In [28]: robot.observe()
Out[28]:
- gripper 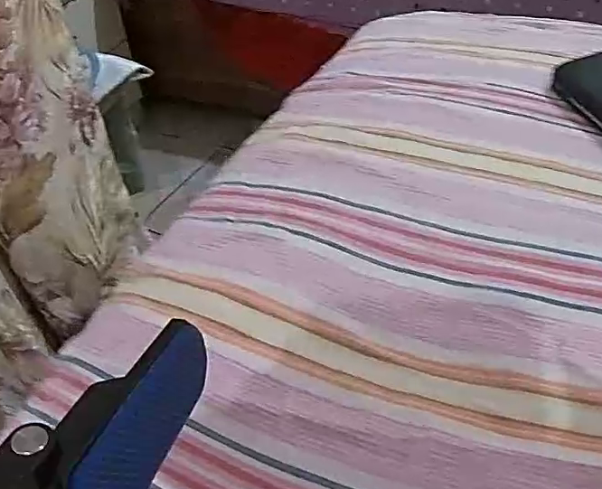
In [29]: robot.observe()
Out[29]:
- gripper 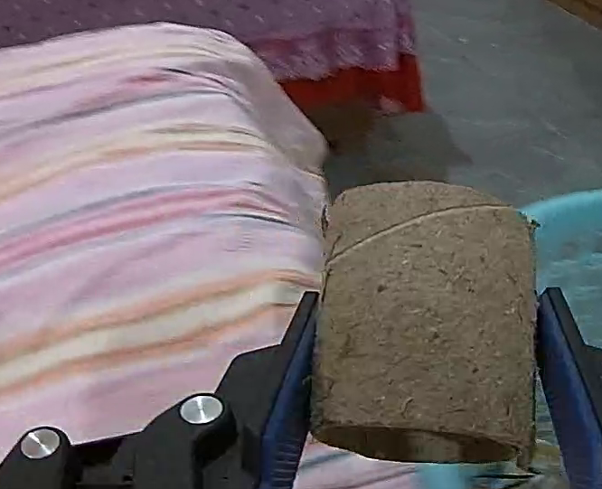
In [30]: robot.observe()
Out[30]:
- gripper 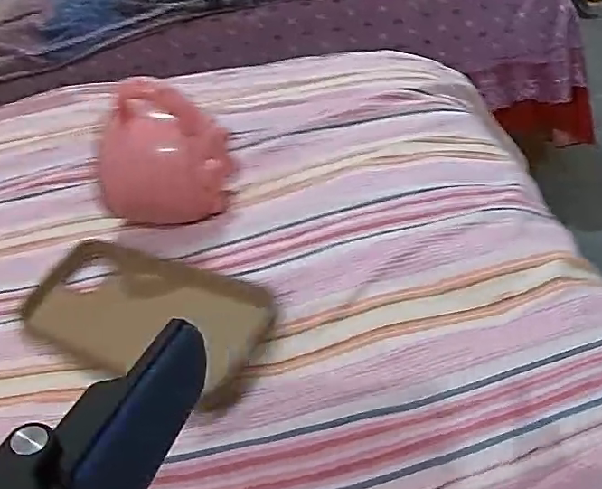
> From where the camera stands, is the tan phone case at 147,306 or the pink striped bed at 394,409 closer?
the pink striped bed
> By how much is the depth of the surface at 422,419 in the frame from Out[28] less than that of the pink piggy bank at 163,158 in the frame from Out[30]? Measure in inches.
4.8 inches
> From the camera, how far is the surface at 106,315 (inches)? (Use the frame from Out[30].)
11.3 inches
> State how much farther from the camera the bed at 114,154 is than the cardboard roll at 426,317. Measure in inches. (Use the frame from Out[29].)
8.0 inches
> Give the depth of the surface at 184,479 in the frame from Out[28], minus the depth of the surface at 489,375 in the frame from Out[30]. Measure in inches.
-1.3 inches
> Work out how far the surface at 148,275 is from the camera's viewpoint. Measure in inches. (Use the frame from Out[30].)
12.1 inches
